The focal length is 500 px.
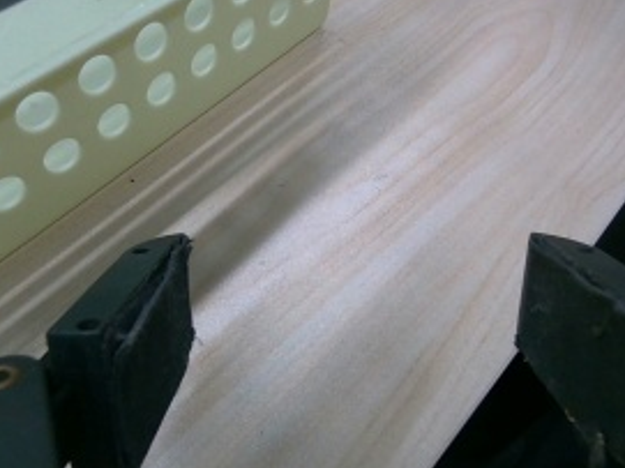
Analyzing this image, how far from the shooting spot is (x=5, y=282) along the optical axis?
127mm

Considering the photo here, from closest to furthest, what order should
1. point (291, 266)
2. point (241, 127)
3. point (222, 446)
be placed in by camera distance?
point (222, 446) → point (291, 266) → point (241, 127)

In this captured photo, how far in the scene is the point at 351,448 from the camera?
11.6 centimetres

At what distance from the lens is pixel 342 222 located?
5.64 inches

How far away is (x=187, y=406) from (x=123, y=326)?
56 mm

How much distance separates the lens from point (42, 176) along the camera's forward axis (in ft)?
0.389

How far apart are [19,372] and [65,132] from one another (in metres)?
0.068

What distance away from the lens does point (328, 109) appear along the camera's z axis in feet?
0.534

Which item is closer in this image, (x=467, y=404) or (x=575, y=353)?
(x=575, y=353)

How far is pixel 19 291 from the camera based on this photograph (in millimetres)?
126

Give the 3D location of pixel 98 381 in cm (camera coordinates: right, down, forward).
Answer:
(-2.7, 1.9, 6.4)

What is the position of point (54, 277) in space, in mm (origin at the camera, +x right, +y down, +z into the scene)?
(-66, 11, 129)

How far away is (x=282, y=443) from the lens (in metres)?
0.115

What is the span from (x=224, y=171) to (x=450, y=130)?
0.243 ft

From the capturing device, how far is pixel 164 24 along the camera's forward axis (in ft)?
0.383

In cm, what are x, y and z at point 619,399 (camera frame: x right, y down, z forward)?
(4.3, 2.3, 7.0)

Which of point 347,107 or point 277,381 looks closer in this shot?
point 277,381

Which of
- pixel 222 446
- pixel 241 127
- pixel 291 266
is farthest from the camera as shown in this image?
pixel 241 127

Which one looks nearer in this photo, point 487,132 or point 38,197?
point 38,197

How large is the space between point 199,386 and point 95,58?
0.255 feet

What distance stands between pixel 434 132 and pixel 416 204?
29mm

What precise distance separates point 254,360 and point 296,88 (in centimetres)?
9.0

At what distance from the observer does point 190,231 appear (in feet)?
0.454
